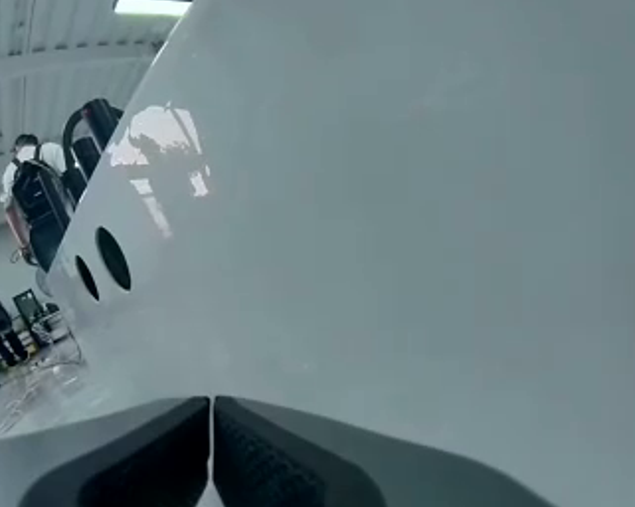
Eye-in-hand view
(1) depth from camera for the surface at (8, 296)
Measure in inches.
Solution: Depth: 112.9 in.
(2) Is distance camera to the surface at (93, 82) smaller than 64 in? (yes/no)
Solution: no
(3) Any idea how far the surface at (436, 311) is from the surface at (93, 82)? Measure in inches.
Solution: Straight line: 174.8 in.
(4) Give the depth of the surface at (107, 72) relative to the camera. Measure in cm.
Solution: 280.6 cm from the camera.
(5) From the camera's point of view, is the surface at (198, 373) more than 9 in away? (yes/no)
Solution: yes
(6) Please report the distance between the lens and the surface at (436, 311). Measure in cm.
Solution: Roughly 16.4 cm from the viewpoint.
